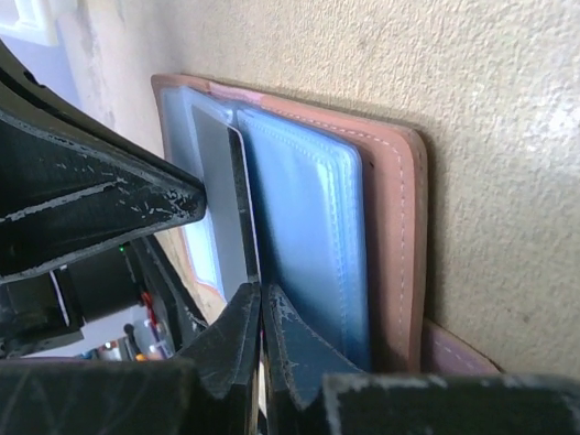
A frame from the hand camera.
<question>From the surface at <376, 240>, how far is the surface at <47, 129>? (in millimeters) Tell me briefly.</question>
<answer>A string stretched from the surface at <376, 240> to the surface at <47, 129> would measure 120 mm.</answer>
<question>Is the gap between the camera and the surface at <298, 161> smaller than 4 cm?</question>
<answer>No.</answer>
